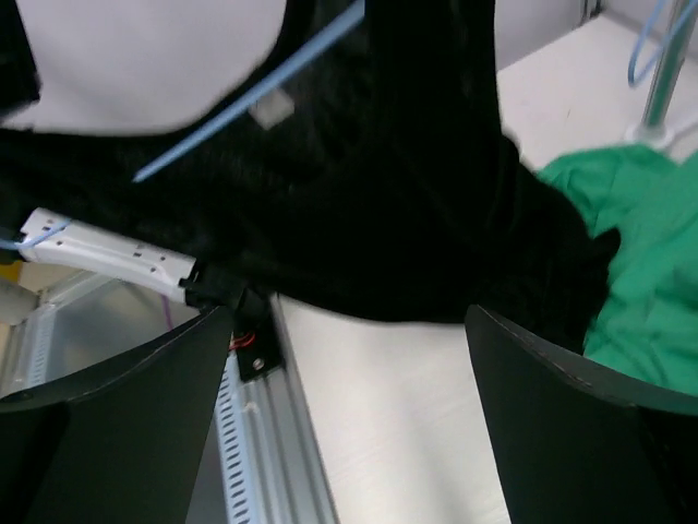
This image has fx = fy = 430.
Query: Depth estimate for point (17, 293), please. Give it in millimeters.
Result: 851mm
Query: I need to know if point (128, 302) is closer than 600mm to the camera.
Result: No
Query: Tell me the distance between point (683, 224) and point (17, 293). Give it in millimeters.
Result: 1093mm
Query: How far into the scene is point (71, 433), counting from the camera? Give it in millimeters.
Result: 67mm
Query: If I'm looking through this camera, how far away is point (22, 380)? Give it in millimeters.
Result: 775mm
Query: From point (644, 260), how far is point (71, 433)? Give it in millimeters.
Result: 494mm
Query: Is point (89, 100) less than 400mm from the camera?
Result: No
